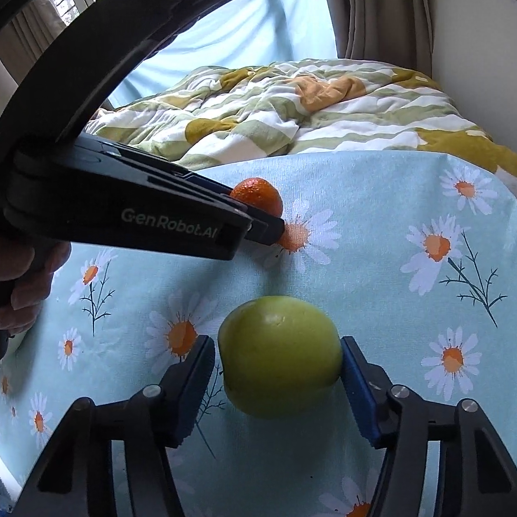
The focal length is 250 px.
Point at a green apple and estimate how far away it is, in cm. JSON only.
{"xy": [278, 345], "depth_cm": 9.0}
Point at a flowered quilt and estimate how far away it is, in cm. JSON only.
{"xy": [200, 129], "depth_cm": 53.3}
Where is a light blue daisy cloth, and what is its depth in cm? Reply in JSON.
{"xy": [422, 259], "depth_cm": 14.0}
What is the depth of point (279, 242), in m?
0.166
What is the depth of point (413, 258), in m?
0.142
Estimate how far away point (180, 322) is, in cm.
15.5
